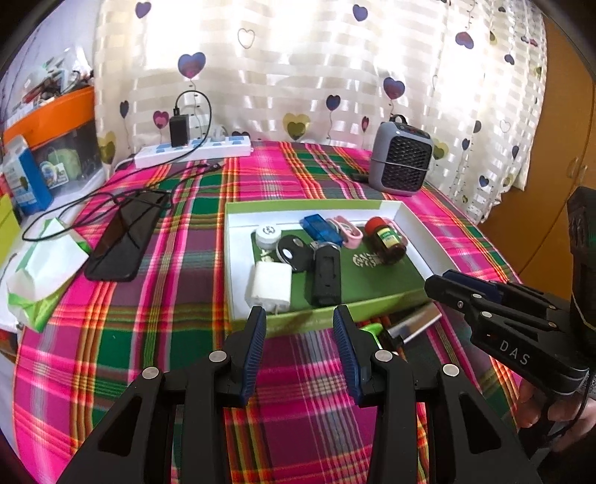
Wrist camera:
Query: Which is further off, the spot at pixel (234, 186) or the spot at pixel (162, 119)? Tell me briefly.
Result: It would be the spot at pixel (162, 119).
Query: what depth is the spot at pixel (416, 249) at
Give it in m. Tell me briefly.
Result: 0.281 m from the camera.
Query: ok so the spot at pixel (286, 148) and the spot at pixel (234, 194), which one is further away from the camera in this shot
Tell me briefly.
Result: The spot at pixel (286, 148) lies farther out.
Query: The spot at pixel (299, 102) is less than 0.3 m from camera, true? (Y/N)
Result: N
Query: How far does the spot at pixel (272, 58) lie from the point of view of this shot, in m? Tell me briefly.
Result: I'd estimate 0.370 m.
